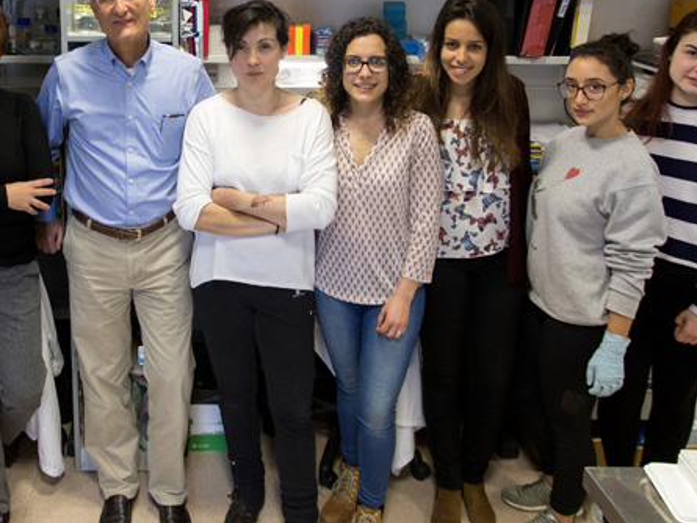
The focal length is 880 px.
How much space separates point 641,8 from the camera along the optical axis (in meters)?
3.66

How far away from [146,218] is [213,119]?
34 cm

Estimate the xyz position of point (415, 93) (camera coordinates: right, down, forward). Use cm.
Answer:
(17, -45, 241)

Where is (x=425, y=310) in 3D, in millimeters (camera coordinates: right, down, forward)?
(200, 133, 2515)

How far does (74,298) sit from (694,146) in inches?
66.8

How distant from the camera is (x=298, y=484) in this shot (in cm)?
247

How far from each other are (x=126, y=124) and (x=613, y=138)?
126 centimetres

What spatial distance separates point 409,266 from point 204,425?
1.09 metres

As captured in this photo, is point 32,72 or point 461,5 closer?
point 461,5

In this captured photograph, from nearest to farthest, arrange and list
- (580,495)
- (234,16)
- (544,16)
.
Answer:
(234,16)
(580,495)
(544,16)

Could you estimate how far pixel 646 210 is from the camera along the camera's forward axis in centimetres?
231

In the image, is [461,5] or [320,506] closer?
[461,5]

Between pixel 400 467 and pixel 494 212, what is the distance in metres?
0.92

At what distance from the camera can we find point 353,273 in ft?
7.70

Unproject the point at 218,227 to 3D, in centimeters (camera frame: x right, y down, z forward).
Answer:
(-33, -8, 221)

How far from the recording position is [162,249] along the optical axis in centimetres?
242

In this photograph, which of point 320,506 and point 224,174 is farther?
point 320,506

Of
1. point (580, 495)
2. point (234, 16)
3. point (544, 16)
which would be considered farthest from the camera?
point (544, 16)

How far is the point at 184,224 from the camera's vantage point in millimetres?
2229

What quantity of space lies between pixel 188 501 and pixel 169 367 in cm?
52

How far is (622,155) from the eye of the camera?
7.59 ft

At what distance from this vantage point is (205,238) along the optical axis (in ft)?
7.66

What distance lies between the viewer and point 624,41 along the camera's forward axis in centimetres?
244
